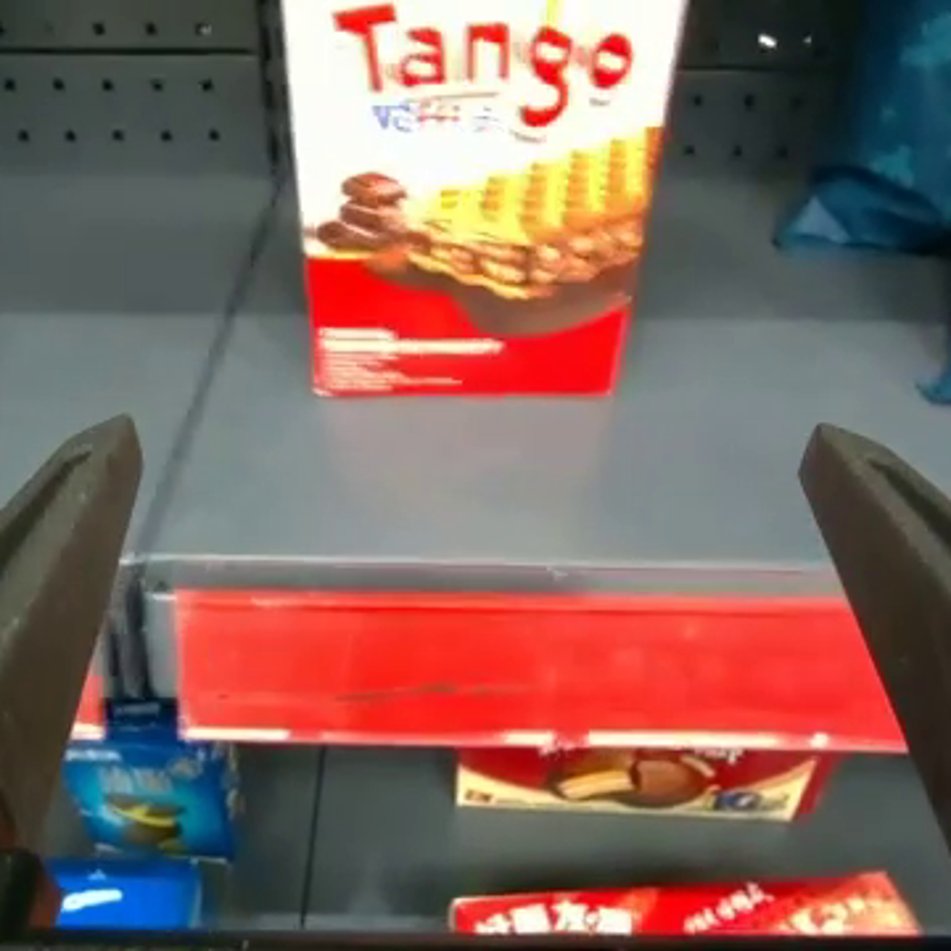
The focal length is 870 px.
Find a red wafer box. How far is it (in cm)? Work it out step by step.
Pixel: (804, 907)
Opposite edges: (453, 903), (904, 903)
Apparent size = 904 - 453 = 451 px
Actual size: about 25.8 cm
Distance = focal length * actual size / apparent size = 870 * 25.8 / 451 = 49.8 cm
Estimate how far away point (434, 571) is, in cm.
23.5
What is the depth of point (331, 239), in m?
0.27
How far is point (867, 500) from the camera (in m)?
0.11
